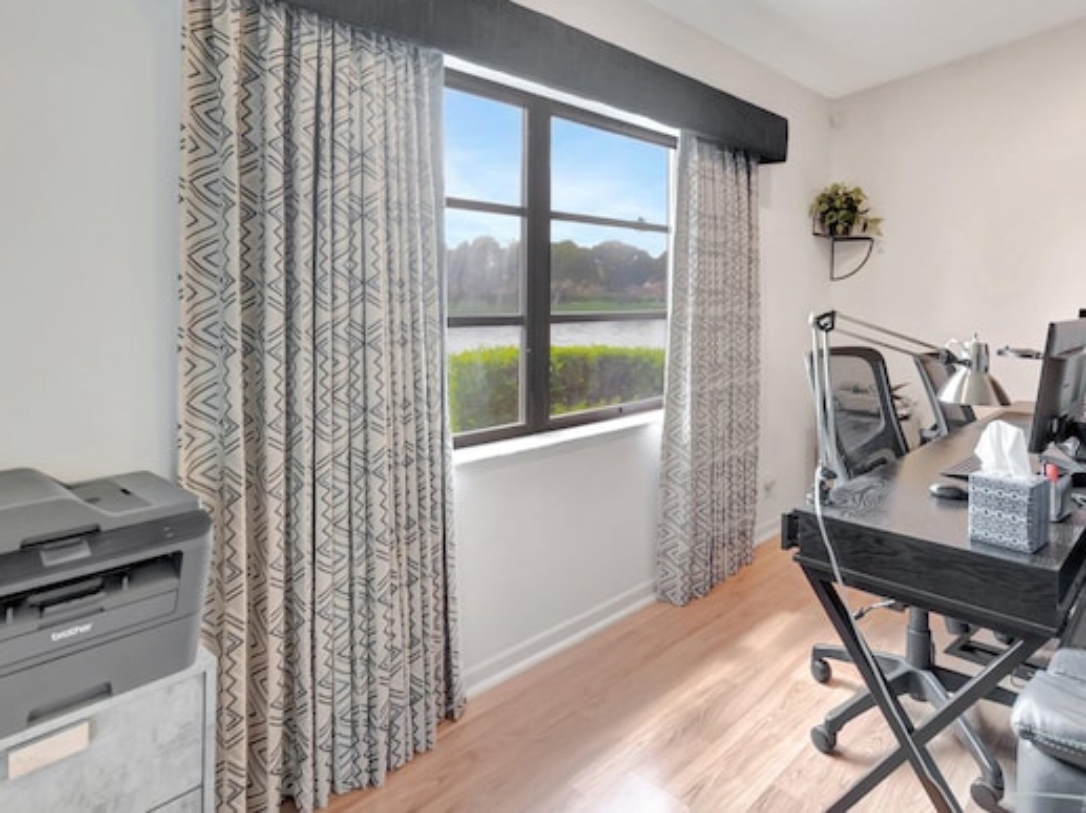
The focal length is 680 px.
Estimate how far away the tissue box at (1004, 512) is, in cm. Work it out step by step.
Opposite edges: (1011, 476), (1011, 551)
True span ~ 15.7 cm
Apparent span = 551 - 476 = 75 px
Depth = focal length * true span / apparent span = 680 * 15.7 / 75 = 142.3 cm
